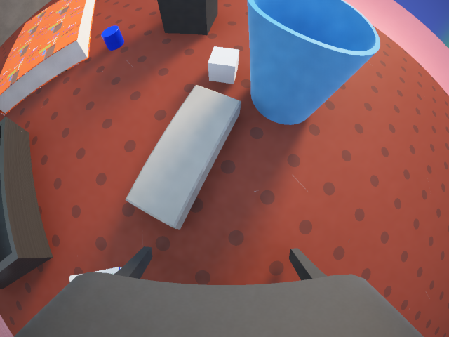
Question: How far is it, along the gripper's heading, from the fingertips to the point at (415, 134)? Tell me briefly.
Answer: Approx. 1.8in.

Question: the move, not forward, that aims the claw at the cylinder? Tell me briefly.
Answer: Translate 4.5in left and 7.3in up.

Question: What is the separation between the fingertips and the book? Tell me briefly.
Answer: Something like 11.1in.

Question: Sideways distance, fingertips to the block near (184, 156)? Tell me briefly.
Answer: Maybe 0.8in left.

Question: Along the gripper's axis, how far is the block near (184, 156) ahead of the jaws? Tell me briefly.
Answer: Roughly 0.5in.

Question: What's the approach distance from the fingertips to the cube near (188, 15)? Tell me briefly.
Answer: About 2.6in.

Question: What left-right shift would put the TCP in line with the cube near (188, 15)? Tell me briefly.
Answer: Best guess: 1.3in left.

